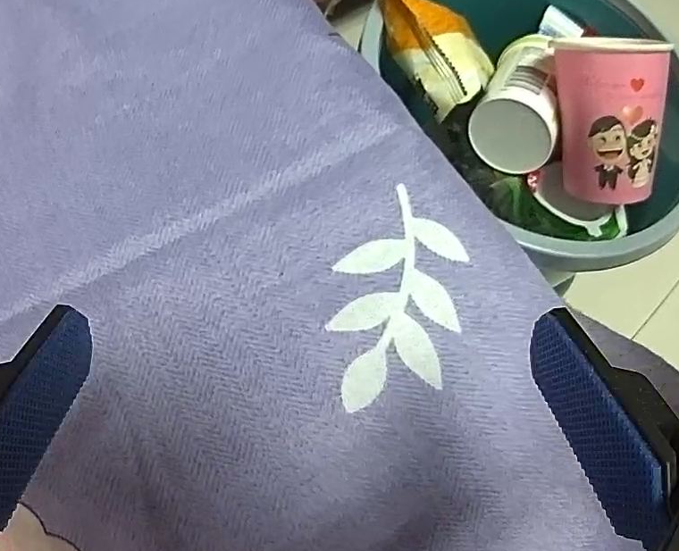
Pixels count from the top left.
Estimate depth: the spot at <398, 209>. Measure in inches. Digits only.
7.5
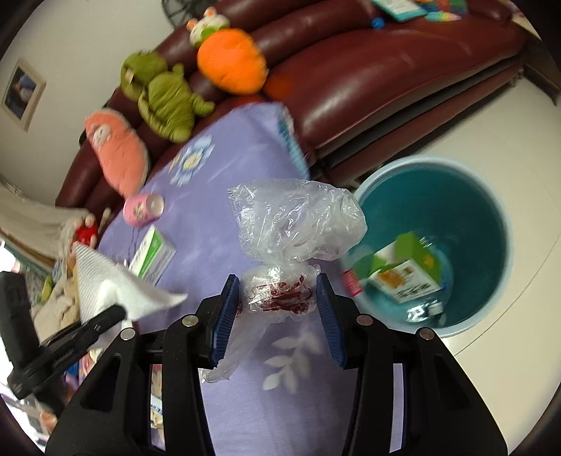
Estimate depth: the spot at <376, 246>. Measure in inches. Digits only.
13.9
